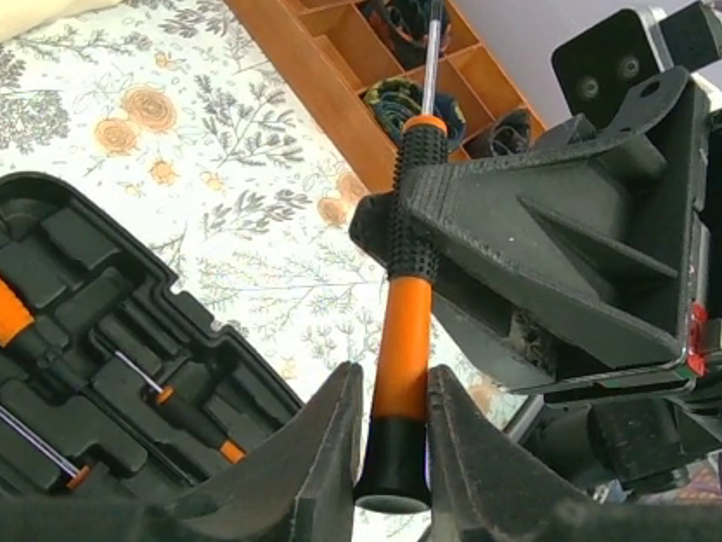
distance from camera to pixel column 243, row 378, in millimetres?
421 mm.
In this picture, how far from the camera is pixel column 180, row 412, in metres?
0.388 m.
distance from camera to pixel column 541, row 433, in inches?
22.3 in.
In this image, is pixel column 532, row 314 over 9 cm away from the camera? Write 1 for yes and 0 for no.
1
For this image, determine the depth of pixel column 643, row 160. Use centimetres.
18.8 cm.
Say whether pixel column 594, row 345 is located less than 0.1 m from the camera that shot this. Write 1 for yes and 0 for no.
0
